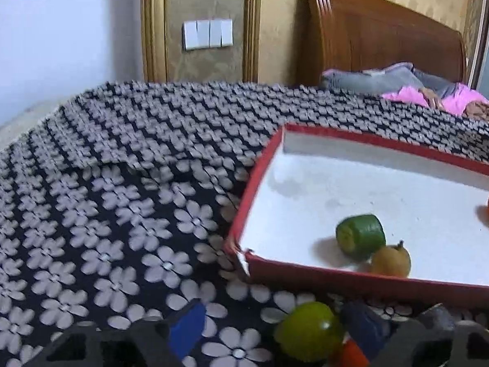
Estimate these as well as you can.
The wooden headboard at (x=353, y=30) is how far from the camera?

1079 millimeters

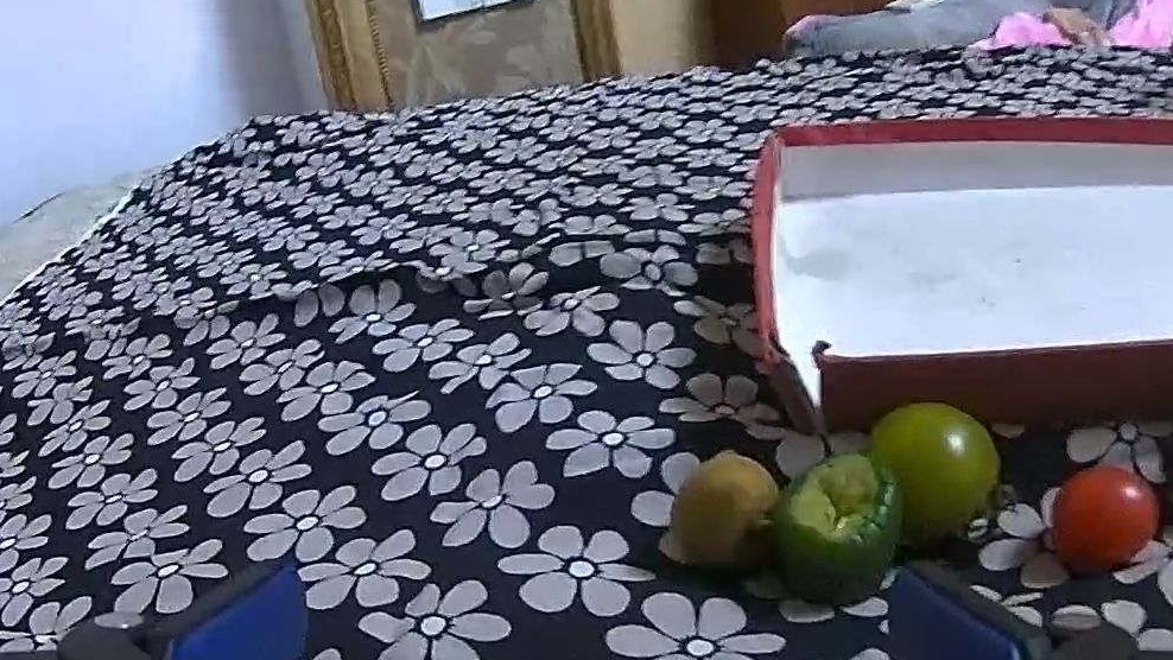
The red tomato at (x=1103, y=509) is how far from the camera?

183 millimeters

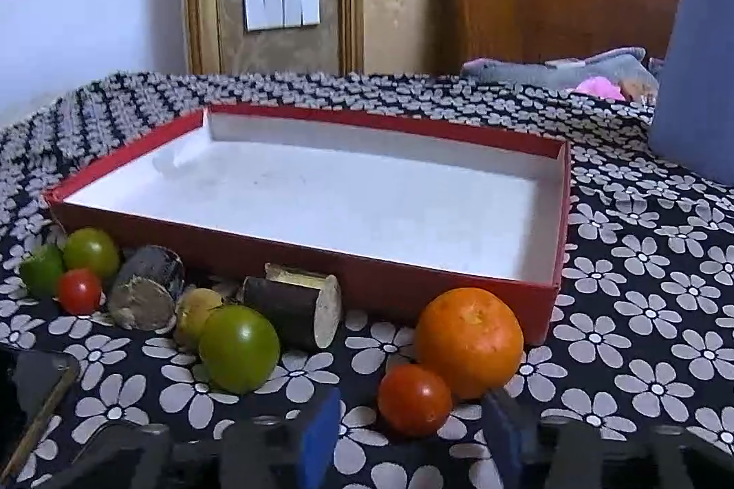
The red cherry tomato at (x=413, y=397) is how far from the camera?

172 millimeters

